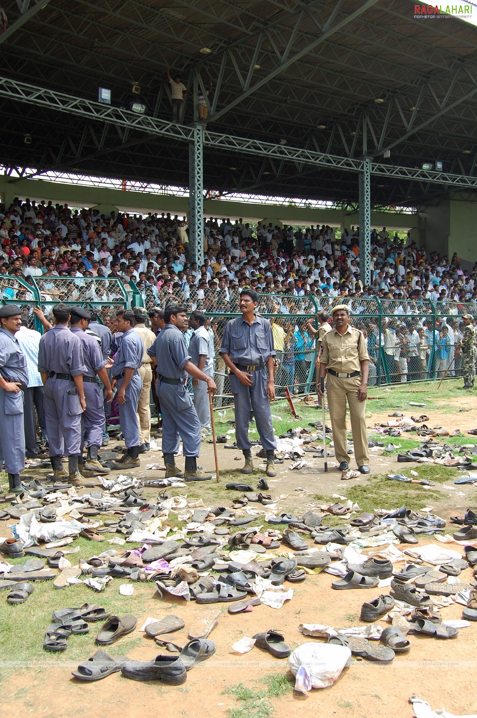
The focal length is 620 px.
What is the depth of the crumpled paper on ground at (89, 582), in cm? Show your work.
Edge pixels: (67, 581), (112, 579)
Physical size ≈ 29.8 cm
Size in pixels = √((112 − 67)² + (581 − 579)²) = 45 px
Depth = focal length × physical size / size in pixels = 620 × 29.8 / 45 = 410.6 cm
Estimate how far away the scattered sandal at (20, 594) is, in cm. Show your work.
Edge pixels: (28, 582), (11, 604)
Physical size ≈ 17.0 cm
Size in pixels = √((28 − 11)² + (604 − 582)²) = 28 px
Depth = focal length × physical size / size in pixels = 620 × 17.0 / 28 = 376.4 cm
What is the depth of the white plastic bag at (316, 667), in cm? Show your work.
Edge pixels: (288, 663), (350, 663)
Physical size ≈ 29.4 cm
Size in pixels = 350 − 288 = 62 px
Depth = focal length × physical size / size in pixels = 620 × 29.4 / 62 = 294.0 cm
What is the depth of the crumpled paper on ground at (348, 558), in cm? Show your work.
Edge pixels: (328, 550), (368, 556)
Physical size ≈ 28.0 cm
Size in pixels = √((368 − 328)² + (556 − 550)²) = 40 px
Depth = focal length × physical size / size in pixels = 620 × 28.0 / 40 = 434.0 cm
